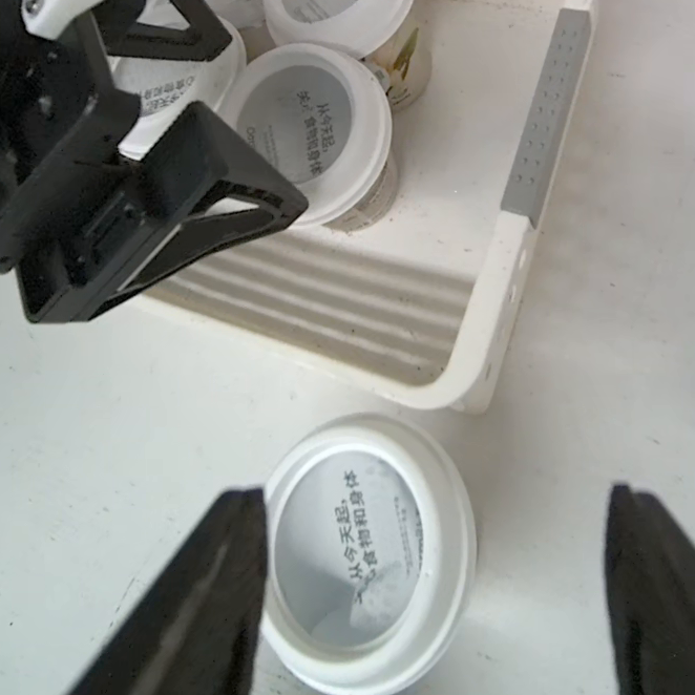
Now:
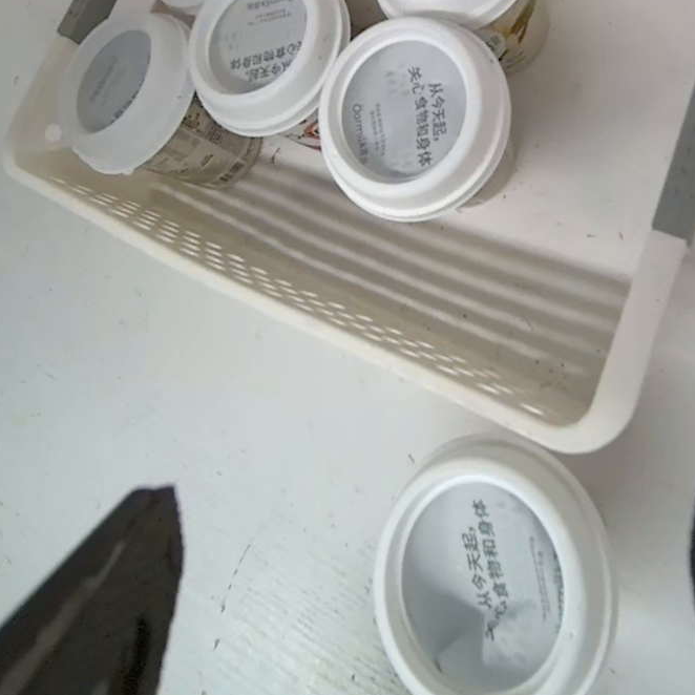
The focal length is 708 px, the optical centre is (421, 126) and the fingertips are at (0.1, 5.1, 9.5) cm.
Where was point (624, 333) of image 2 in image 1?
[475, 298]
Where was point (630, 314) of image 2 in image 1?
[481, 281]
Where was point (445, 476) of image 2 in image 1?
[317, 447]
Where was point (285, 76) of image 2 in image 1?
[181, 100]
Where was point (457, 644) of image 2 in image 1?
[330, 615]
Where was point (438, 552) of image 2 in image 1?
[312, 528]
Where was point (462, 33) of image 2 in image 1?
[345, 58]
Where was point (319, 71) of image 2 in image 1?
[216, 96]
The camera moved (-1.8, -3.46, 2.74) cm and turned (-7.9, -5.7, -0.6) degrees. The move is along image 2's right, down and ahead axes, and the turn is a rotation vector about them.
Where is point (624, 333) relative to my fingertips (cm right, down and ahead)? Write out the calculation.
Same point in image 1: (475, 298)
Lens distortion: small
Corrected for the turn = (475, 298) rotated by (7.9, 5.7, 0.6) degrees = (543, 200)
Shift in y = 200 - 333 = -133 px
Pixels from centre = 200 - 126 = 74 px
Depth = (focal length * move down - pixels from centre * move ahead) / shift = (708 * (-3.46) - 74 * 2.74) / (-133) = (-2449.68 - 202.76) / (-133) = -2652.44 / (-133) = 19.9 cm
Right of the camera ≈ 5.7 cm
Down from the camera ≈ 5.4 cm
From the fingertips = (right, down, depth) - fingertips = (5.7, 5.4, 19.9) - (0.1, 5.1, 9.5) = (5.6, 0.3, 10.4) cm
Between the fingers? no
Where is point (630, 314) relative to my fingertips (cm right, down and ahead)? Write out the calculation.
Same point in image 1: (481, 281)
Lens distortion: small
Corrected for the turn = (481, 281) rotated by (7.9, 5.7, 0.6) degrees = (550, 183)
Shift in y = 183 - 314 = -131 px
Pixels from centre = 183 - 126 = 57 px
Depth = (focal length * move down - pixels from centre * move ahead) / shift = (708 * (-3.46) - 57 * 2.74) / (-131) = (-2449.68 - 156.18) / (-131) = -2605.86 / (-131) = 19.9 cm
Right of the camera ≈ 5.9 cm
Down from the camera ≈ 4.9 cm
From the fingertips = (right, down, depth) - fingertips = (5.9, 4.9, 19.9) - (0.1, 5.1, 9.5) = (5.8, -0.2, 10.4) cm
Between the fingers? no
